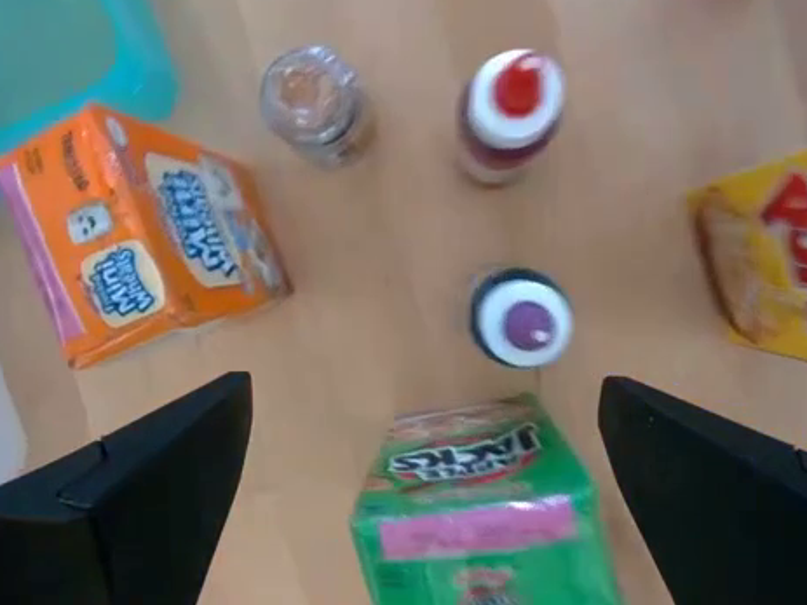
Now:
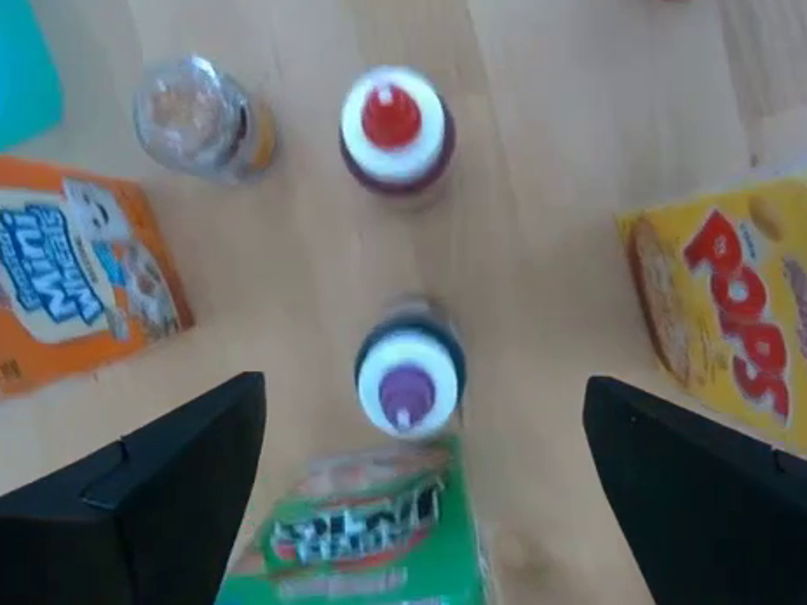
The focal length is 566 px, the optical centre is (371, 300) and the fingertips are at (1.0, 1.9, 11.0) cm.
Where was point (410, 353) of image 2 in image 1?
[531, 293]
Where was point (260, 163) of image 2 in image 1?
[360, 145]
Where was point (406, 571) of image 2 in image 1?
[526, 480]
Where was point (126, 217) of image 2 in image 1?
[240, 192]
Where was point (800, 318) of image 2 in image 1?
out of view
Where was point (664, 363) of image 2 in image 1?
[733, 325]
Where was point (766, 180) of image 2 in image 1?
out of view
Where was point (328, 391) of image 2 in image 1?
[412, 355]
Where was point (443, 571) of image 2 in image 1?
[559, 478]
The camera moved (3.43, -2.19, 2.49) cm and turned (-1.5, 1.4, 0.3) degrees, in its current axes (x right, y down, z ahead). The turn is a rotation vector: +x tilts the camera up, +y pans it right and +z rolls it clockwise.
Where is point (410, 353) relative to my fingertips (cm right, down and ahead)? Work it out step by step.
Same point in image 1: (531, 293)
Lens distortion: small
Without the rotation = (531, 293) rotated by (1.5, -1.4, -0.3) degrees = (516, 277)
Parallax in x = 516 - 410 = 106 px
Pixels from centre = 516 - 371 = 145 px
Depth = (focal length * move right - pixels from centre * move ahead) / parallax = (566 * 3.43 - 145 * 2.49) / 106 = (1941.38 - 361.05) / 106 = 1580.33 / 106 = 14.9 cm
Right of the camera = (x - centre x) * depth / focal length = (410 - 371) * 14.9 / 566 = 1.0 cm
Down from the camera = (y - centre y) * depth / focal length = (353 - 300) * 14.9 / 566 = 1.4 cm
Offset = (right, down, depth) - fingertips = (1.0, 1.4, 14.9) - (1.0, 1.9, 11.0) = (0.0, -0.5, 3.9) cm
Would the fingertips close on that exact spot? no
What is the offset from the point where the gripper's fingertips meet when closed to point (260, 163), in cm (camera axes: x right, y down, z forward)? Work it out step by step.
Same point in image 1: (360, 145)
Lens distortion: small
Without the rotation = (360, 145) rotated by (1.5, -1.4, -0.3) degrees = (345, 129)
Parallax in x = 345 - 260 = 85 px
Pixels from centre = 345 - 371 = -26 px
Depth = (focal length * move right - pixels from centre * move ahead) / parallax = (566 * 3.43 - (-26) * 2.49) / 85 = (1941.38 - (-64.74)) / 85 = 2006.12 / 85 = 23.6 cm
Right of the camera = (x - centre x) * depth / focal length = (260 - 371) * 23.6 / 566 = -4.6 cm
Down from the camera = (y - centre y) * depth / focal length = (163 - 300) * 23.6 / 566 = -5.7 cm
Offset = (right, down, depth) - fingertips = (-4.6, -5.7, 23.6) - (1.0, 1.9, 11.0) = (-5.6, -7.6, 12.6) cm
Would the fingertips close on that exact spot? no
